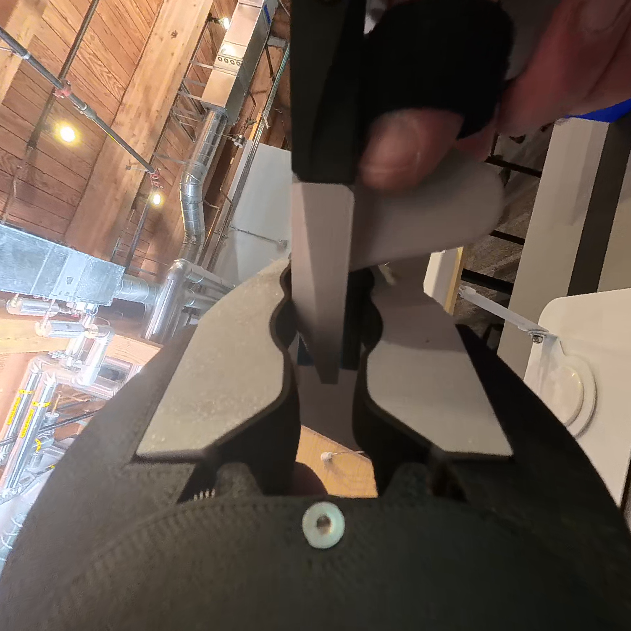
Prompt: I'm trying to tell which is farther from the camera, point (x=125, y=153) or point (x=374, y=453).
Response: Point (x=125, y=153)

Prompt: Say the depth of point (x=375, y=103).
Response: 7.2 centimetres

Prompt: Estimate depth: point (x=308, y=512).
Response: 5.3 centimetres

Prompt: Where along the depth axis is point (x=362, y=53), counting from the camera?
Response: 6.6 centimetres

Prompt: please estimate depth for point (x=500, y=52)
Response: 6.6 centimetres

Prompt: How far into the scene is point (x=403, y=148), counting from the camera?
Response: 7.3 centimetres

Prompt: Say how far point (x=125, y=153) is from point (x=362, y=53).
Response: 359.4 centimetres

